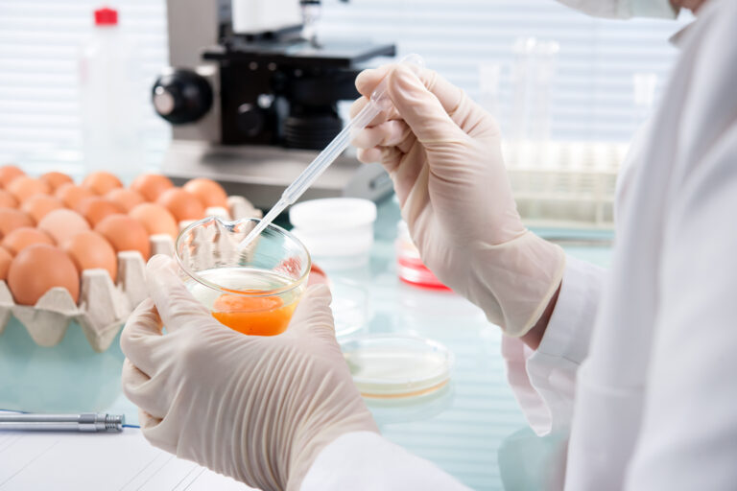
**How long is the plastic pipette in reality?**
My estimate is 15.2 cm.

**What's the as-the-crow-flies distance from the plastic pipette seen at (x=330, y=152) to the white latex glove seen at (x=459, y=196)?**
Roughly 8.2 cm in a straight line.

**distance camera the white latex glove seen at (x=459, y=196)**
About 72.4 cm.

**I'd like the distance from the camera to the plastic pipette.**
It's about 70.2 cm away.

